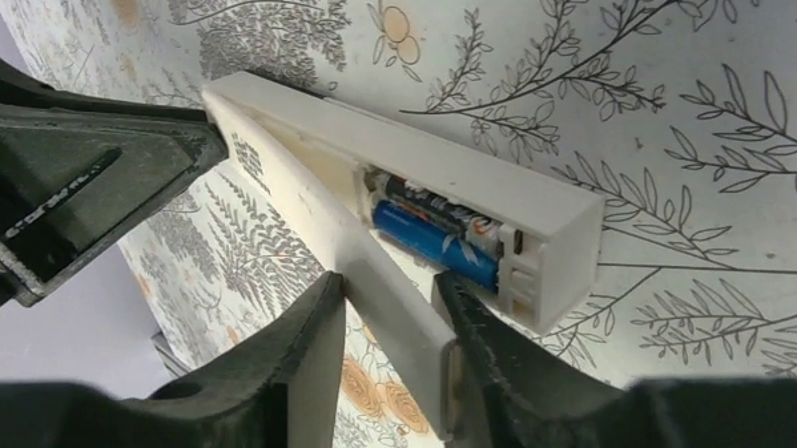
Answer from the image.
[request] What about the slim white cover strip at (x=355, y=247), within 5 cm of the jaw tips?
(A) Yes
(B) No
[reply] A
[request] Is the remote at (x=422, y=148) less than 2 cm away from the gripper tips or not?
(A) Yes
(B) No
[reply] B
